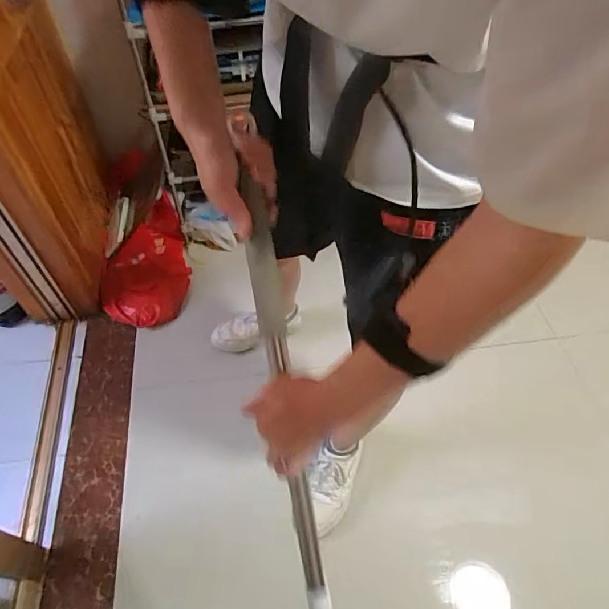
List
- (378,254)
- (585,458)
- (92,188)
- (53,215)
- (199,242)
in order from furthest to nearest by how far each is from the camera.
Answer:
1. (199,242)
2. (92,188)
3. (585,458)
4. (53,215)
5. (378,254)

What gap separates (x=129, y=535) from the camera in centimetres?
100.8

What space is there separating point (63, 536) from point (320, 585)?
733mm

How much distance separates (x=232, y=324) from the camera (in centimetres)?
123.4

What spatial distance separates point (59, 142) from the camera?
1.094 meters

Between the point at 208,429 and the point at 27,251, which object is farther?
the point at 208,429

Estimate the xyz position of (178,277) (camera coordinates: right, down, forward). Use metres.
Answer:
(-0.414, -0.089, 1.421)

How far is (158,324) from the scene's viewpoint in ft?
4.263

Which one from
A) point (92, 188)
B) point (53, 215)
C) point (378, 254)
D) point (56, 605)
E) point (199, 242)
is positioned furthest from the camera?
point (199, 242)

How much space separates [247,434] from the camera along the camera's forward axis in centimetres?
129.9

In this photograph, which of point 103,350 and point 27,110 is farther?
point 103,350

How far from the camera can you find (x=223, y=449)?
1.256 meters

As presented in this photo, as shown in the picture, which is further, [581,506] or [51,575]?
[581,506]

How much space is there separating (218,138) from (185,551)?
39.32 inches

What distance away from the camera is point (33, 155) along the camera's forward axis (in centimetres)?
96.9

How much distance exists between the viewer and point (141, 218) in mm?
1423

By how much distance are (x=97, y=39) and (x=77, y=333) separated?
85.8cm

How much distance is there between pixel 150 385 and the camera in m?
1.251

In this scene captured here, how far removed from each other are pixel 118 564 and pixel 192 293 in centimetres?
76.9

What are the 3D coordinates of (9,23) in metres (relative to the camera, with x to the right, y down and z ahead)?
(-0.643, -0.610, 0.909)

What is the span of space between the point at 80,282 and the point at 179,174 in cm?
42.2

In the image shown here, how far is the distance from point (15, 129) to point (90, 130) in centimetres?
45.1

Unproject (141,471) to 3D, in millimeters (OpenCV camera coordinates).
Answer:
(-414, 420, 1102)
